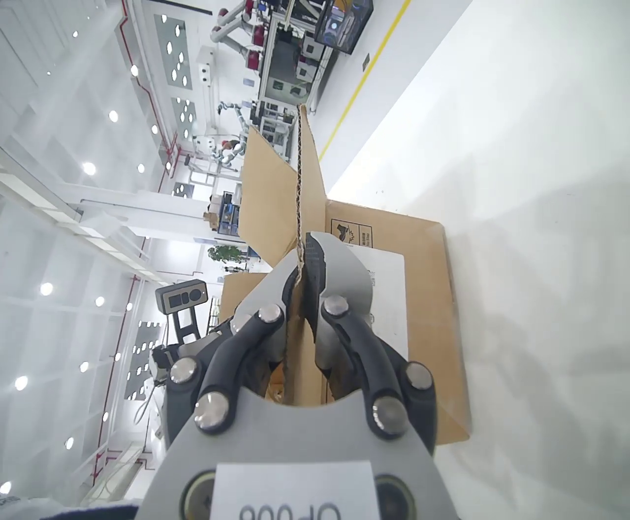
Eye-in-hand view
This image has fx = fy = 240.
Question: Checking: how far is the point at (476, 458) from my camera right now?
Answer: About 0.203 m.

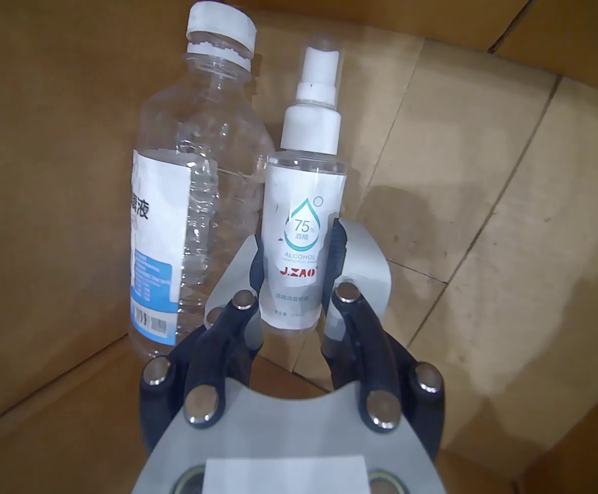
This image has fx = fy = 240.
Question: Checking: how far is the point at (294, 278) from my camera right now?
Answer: About 0.124 m.

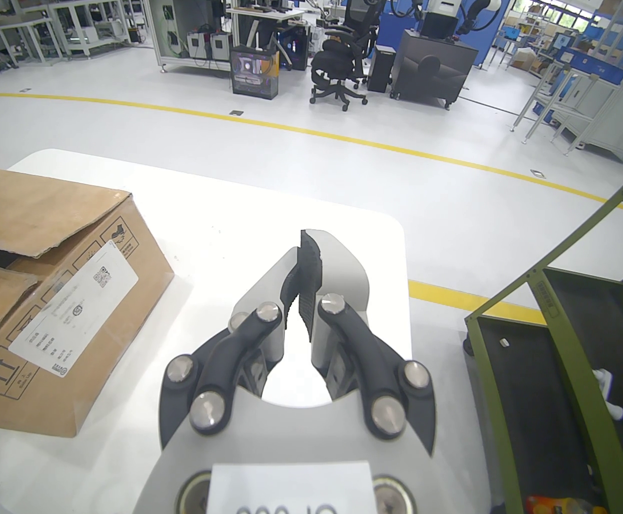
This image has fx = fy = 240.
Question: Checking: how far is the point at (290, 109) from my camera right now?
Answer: About 2.367 m.

